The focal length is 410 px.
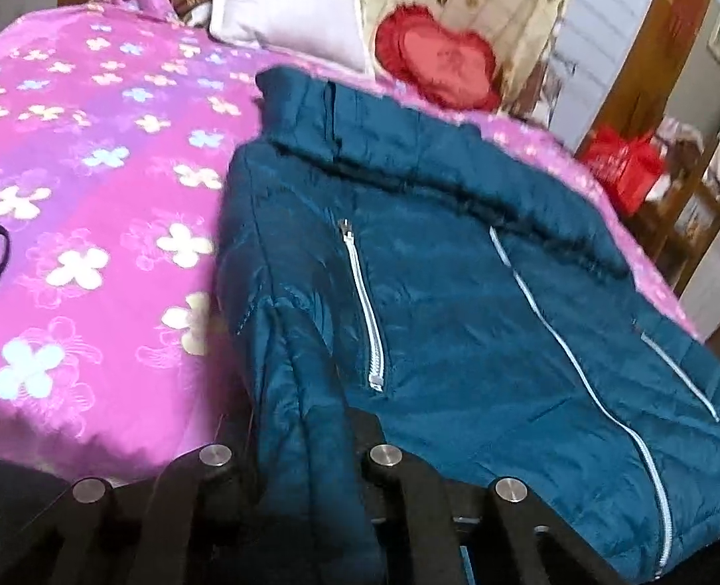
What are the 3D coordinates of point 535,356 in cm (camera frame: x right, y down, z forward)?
(12.4, 4.5, 26.7)

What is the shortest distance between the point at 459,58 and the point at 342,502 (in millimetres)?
1357

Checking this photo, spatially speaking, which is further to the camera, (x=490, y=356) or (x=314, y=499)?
(x=490, y=356)

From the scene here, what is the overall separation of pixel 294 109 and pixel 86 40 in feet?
1.464

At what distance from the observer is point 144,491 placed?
0.068m

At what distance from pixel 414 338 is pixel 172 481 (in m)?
0.186

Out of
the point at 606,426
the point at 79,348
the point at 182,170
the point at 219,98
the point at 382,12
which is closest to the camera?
the point at 79,348

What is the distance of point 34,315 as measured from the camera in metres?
0.165

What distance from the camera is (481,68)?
3.880ft

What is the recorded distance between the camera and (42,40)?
1.344 feet

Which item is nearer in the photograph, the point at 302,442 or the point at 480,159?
the point at 302,442

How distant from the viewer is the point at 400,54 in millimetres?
1082

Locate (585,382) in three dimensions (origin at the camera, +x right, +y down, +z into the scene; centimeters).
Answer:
(17.1, 6.7, 26.8)

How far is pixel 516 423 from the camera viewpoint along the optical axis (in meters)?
0.219

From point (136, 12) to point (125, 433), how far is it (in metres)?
0.934

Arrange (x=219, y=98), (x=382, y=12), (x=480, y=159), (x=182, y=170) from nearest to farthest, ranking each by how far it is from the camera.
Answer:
(x=182, y=170) → (x=480, y=159) → (x=219, y=98) → (x=382, y=12)

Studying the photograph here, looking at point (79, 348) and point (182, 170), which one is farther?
point (182, 170)

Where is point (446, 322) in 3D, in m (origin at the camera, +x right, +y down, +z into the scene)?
(0.057, 0.019, 0.262)

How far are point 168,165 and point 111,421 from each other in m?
0.236

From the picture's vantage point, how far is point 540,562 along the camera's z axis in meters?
0.053

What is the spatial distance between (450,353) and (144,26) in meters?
0.801

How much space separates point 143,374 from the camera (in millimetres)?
177

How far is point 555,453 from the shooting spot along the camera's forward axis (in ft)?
0.689
